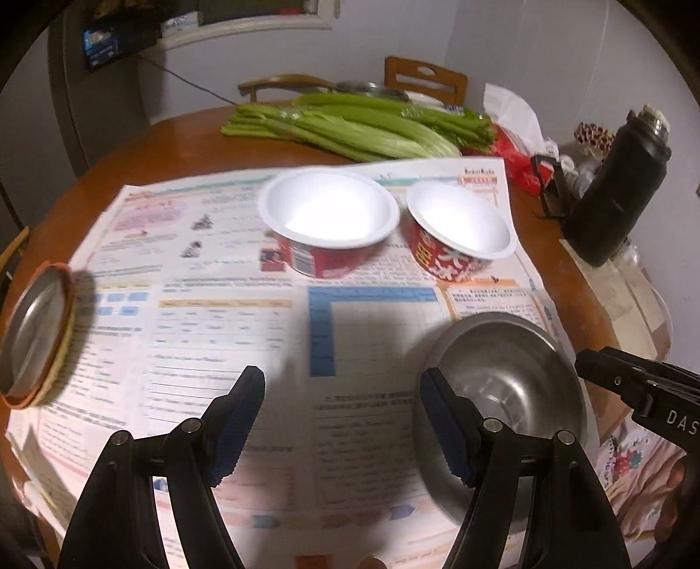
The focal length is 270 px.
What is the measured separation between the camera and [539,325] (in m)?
0.216

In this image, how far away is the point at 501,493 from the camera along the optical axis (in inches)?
1.76

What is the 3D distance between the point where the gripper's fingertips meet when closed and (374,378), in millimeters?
51

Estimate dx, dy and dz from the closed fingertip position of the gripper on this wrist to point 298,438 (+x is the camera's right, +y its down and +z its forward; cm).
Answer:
(-2.8, 5.0, 1.6)

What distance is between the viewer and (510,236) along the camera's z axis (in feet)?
0.680

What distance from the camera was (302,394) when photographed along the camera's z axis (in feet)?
0.535

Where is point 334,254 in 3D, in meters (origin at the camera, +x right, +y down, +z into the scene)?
(-0.007, -0.031, 0.187)

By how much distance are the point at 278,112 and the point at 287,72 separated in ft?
3.309

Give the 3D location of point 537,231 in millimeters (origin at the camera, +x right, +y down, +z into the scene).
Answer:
(288, -101, 322)

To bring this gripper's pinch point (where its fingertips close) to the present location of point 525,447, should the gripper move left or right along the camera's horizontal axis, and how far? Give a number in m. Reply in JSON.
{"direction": "right", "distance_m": 0.058}

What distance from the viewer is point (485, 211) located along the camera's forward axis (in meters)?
0.238

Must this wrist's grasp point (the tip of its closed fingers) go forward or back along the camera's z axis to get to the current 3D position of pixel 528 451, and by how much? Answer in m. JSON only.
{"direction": "back", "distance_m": 0.070}

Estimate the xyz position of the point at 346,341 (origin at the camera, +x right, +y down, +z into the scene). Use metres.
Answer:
(0.001, 0.030, 0.188)

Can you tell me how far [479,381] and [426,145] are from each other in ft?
0.946

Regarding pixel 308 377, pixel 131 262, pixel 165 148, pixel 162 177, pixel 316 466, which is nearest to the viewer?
pixel 316 466

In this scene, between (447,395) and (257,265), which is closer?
(447,395)

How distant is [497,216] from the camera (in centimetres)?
22.9

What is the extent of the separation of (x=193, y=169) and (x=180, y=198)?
81 millimetres

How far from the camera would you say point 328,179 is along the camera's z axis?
0.228m

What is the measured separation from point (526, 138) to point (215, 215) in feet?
1.707

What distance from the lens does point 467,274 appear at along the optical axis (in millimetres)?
219

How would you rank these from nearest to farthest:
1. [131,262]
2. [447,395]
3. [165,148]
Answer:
[447,395] < [131,262] < [165,148]

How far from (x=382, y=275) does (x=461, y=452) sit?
0.574 ft

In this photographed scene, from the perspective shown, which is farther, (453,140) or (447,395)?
(453,140)

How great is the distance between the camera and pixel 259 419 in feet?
0.494

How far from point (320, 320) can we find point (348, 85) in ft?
1.921
